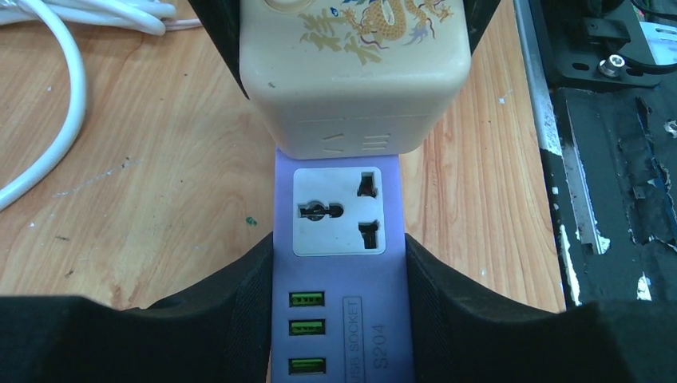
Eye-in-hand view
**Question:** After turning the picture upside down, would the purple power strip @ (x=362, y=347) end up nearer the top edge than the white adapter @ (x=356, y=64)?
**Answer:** yes

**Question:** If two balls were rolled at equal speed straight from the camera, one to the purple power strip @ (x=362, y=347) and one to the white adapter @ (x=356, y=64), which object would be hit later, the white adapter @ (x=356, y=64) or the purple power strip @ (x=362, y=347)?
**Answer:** the purple power strip

